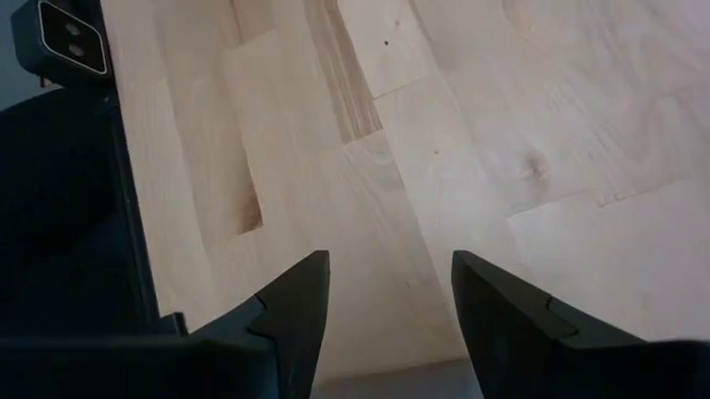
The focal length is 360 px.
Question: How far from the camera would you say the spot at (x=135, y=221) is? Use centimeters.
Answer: 27.2 cm.

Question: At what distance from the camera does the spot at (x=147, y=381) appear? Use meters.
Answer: 0.037 m.

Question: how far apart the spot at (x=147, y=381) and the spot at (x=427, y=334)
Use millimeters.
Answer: 192 mm.

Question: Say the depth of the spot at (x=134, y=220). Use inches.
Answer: 10.7 in.

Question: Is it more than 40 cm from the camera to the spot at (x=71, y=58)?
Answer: No.

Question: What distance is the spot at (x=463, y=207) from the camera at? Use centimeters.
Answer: 21.4 cm.

